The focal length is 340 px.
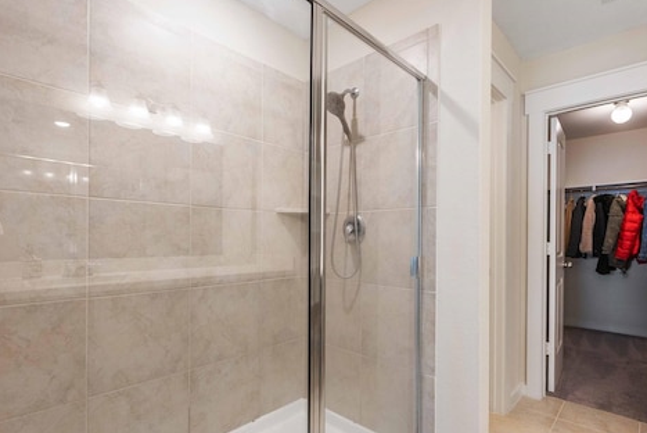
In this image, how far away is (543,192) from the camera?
224 cm

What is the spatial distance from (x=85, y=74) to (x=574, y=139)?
480cm

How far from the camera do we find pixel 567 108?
2.22 meters

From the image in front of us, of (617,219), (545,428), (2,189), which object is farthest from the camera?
(617,219)

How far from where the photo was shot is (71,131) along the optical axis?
1293 millimetres

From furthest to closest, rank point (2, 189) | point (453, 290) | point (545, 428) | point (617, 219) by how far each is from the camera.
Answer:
1. point (617, 219)
2. point (545, 428)
3. point (453, 290)
4. point (2, 189)

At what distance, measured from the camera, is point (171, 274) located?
1501 millimetres

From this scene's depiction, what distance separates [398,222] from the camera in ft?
5.08

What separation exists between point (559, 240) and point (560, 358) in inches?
37.5

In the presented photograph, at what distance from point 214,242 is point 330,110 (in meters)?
0.78

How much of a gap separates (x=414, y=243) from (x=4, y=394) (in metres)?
1.56

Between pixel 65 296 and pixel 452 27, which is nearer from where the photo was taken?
pixel 65 296

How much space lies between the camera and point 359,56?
1.46 meters

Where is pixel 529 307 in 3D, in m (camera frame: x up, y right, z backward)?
(-0.64, 1.45, -2.24)

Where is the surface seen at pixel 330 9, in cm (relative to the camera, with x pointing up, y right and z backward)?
(72, 3, -127)

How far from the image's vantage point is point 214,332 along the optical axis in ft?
5.21

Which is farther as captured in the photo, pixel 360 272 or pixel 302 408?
pixel 360 272

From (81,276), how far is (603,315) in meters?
5.10

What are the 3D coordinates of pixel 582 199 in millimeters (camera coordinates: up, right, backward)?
(197, 3114, -3881)

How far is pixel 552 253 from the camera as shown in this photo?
2.26 metres

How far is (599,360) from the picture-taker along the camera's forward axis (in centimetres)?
291

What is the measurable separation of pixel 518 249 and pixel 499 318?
54cm

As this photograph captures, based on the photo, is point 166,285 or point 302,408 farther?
point 166,285
